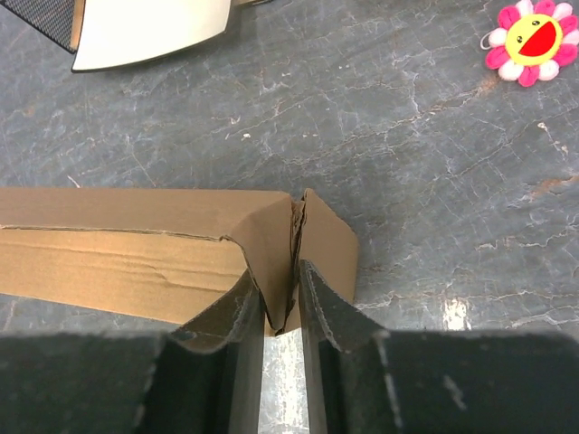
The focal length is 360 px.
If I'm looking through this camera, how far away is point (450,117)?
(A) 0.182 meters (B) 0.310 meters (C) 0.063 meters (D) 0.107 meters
B
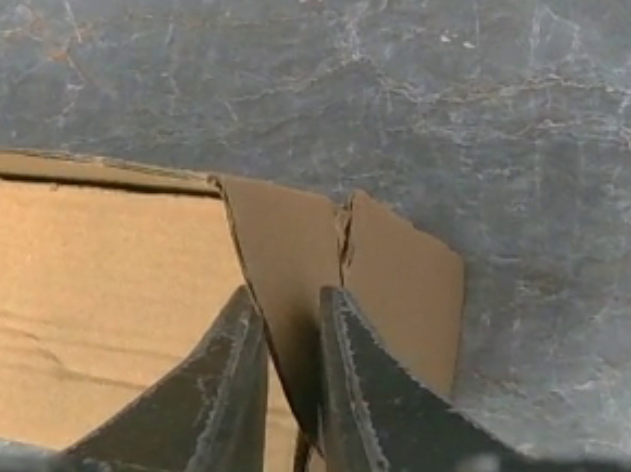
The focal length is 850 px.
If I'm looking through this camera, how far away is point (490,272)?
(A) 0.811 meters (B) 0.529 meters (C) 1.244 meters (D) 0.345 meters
D
